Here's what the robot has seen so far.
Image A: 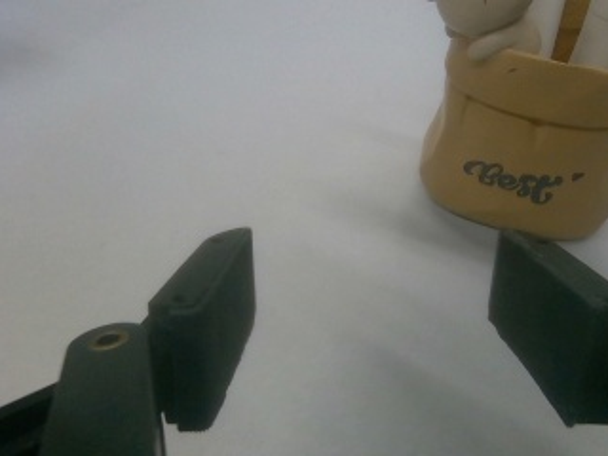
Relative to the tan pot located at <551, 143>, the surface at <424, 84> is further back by 12.8 cm.
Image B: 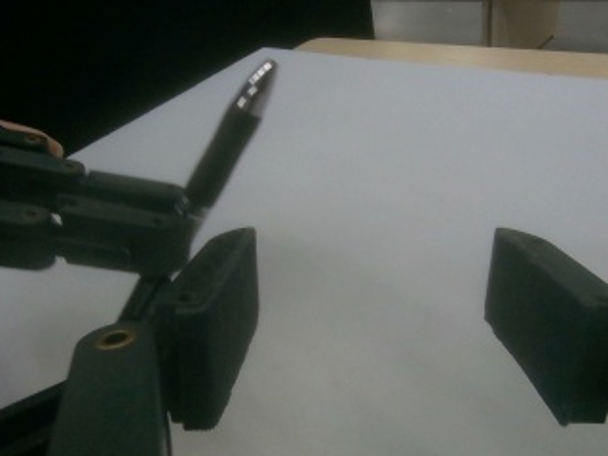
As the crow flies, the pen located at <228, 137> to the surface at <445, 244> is 14.4 cm.
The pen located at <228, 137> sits 14.0 cm from the camera.
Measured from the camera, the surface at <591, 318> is 6.3 cm away.
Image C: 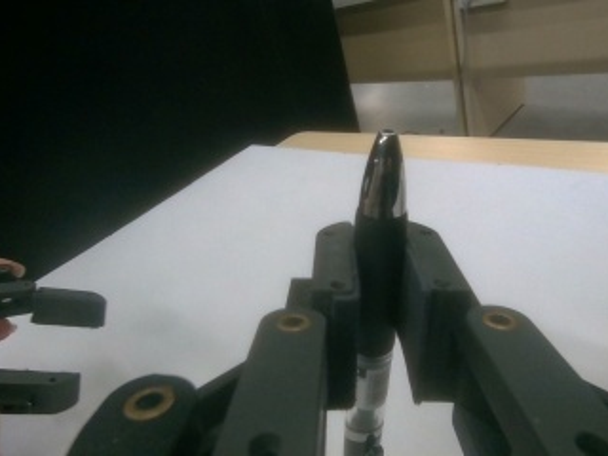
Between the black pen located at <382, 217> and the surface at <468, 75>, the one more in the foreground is the black pen located at <382, 217>.
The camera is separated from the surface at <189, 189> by 59.3 cm.
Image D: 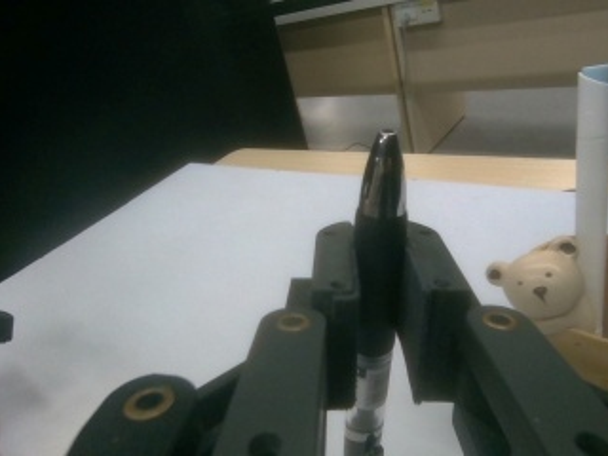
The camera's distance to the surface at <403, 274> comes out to 8.8 cm.
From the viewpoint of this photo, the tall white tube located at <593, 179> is 16.2 cm away.
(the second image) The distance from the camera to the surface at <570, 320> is 6.8 cm.
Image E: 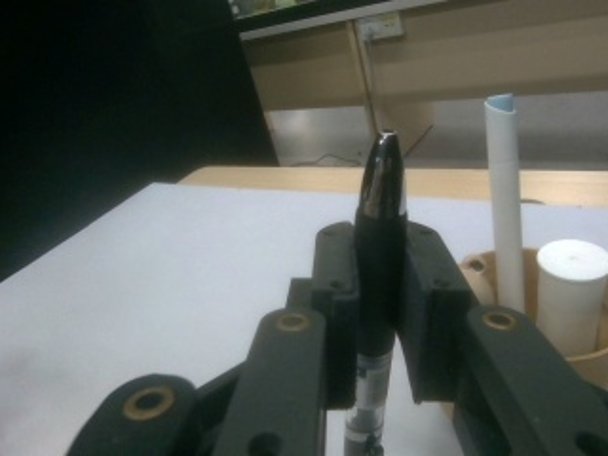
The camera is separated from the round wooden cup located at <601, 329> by 16.9 cm.
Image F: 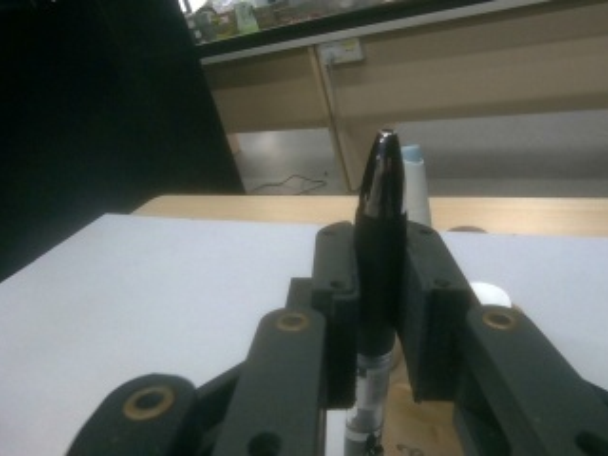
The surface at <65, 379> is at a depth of 36.3 cm.
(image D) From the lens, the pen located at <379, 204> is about 8.6 cm away.
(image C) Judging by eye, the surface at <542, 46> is 135.0 cm from the camera.
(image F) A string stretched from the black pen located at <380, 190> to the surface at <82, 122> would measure 132.4 cm.
